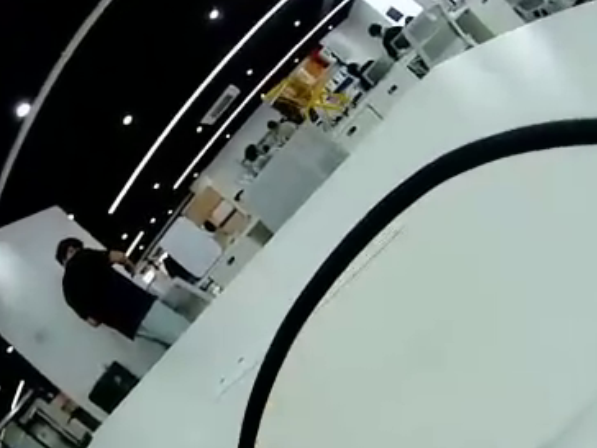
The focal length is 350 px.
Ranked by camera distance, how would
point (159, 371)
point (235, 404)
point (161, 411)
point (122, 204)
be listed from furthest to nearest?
point (122, 204), point (159, 371), point (161, 411), point (235, 404)

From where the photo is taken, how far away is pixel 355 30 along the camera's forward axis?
5.710m

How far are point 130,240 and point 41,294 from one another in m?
2.927

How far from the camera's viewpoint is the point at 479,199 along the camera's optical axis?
23.0 cm

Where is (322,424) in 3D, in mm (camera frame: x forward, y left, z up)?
(180, -18, -116)

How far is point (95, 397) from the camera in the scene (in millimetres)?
2082

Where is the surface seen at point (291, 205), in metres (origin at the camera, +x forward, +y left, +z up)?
(1.425, 0.029, 0.074)

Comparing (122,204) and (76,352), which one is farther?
(122,204)

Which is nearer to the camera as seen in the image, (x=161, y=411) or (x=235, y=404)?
(x=235, y=404)

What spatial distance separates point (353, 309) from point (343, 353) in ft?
0.152

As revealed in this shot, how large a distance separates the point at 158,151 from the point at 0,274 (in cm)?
313.7

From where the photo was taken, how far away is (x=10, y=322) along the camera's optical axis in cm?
227.3

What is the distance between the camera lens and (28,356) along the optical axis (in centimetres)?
233.2

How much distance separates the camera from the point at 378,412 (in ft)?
0.507

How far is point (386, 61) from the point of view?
12.721 feet

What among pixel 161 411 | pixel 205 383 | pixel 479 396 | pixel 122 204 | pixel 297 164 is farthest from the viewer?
pixel 122 204

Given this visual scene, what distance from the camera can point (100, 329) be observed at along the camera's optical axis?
2.411 metres

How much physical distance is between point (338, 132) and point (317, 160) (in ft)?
2.896

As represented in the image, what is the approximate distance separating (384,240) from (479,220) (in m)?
0.118

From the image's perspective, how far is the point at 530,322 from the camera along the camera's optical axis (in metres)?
0.122

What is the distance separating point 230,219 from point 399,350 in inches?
116.60

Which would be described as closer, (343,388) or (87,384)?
(343,388)

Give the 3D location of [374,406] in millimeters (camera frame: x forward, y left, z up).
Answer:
(161, -43, -92)
